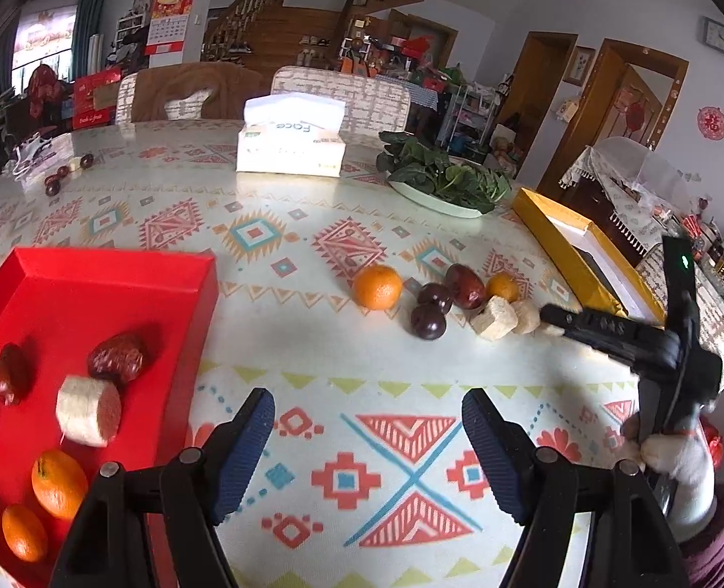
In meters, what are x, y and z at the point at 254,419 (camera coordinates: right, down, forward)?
(-0.035, 0.040, 0.090)

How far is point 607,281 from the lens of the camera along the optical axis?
39.2cm

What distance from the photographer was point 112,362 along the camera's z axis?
0.127 m

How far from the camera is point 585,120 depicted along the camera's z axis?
1.842m

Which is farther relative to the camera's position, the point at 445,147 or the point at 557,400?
the point at 445,147

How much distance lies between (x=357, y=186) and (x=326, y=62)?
8.452ft

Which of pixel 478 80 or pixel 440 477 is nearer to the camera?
pixel 440 477

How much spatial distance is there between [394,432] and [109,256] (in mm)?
235

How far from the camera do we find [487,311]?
0.237 metres

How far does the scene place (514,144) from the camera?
116.13 inches

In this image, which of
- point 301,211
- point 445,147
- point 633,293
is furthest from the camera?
point 445,147

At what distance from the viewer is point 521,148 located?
280.3 cm

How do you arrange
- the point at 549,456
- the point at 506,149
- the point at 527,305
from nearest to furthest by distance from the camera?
the point at 549,456 < the point at 527,305 < the point at 506,149

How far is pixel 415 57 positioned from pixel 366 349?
321.5 cm

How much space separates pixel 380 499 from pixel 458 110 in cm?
413.2

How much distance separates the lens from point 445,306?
0.774 feet

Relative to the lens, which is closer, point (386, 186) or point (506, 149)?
point (386, 186)

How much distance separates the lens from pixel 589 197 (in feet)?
4.362

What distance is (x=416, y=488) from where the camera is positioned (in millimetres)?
145

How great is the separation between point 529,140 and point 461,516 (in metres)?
3.520

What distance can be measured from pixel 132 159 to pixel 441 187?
0.482 m

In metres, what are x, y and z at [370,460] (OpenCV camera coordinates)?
(0.004, 0.092, 0.153)

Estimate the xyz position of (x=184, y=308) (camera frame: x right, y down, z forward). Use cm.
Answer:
(-12.6, 0.9, 19.2)
